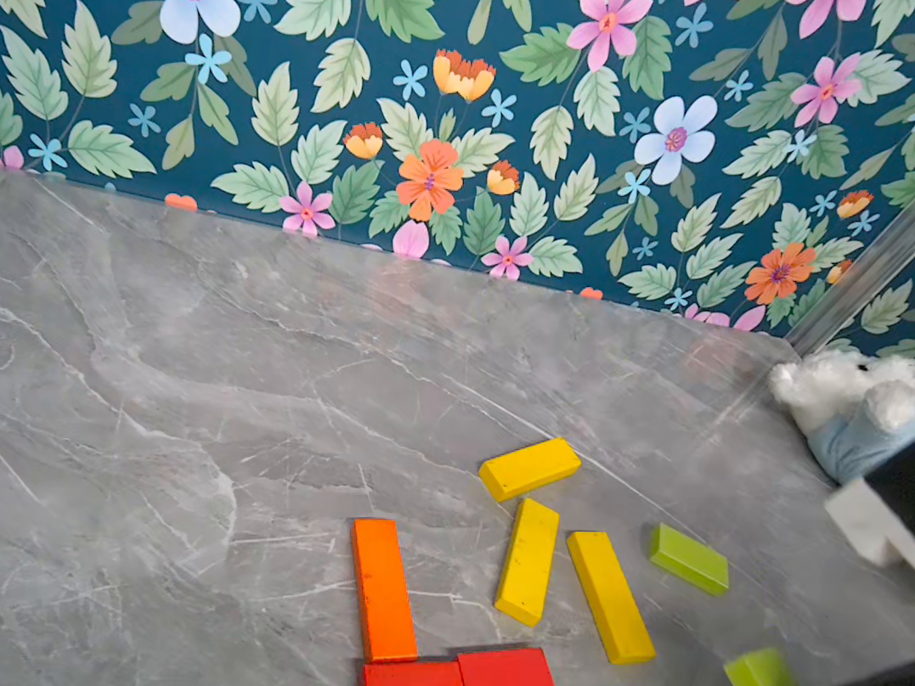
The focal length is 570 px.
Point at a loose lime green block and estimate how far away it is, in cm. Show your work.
Location: (686, 557)
Edges: (650, 539), (730, 581)
Size in pixels = √((730 - 650)² + (581 - 539)²) = 90 px
Real size ≈ 7.0 cm
Depth = focal length · real size / size in pixels = 570 · 7.0 / 90 = 44.3 cm
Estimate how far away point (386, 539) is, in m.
0.381
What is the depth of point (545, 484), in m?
0.477
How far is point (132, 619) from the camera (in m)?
0.316
